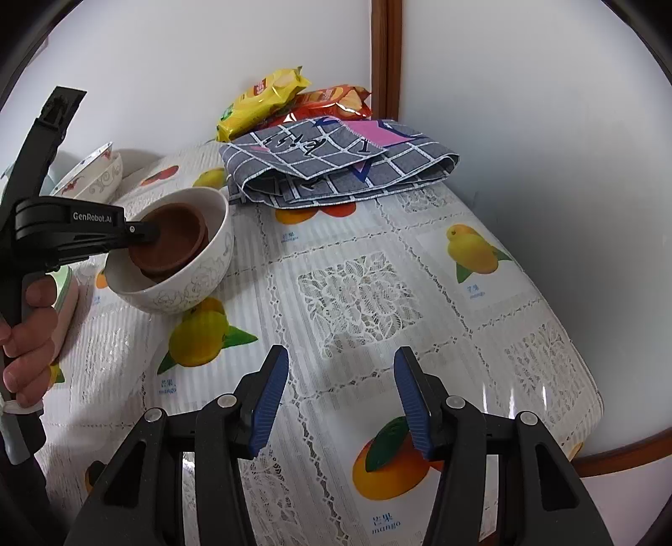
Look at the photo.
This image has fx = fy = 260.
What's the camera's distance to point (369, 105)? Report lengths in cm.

51.8 cm.

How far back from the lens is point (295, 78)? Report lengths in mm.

308 mm.

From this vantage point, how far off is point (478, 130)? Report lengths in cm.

31.6 cm.

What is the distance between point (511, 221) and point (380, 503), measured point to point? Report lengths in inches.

15.3 in.

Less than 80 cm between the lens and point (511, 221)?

Yes.

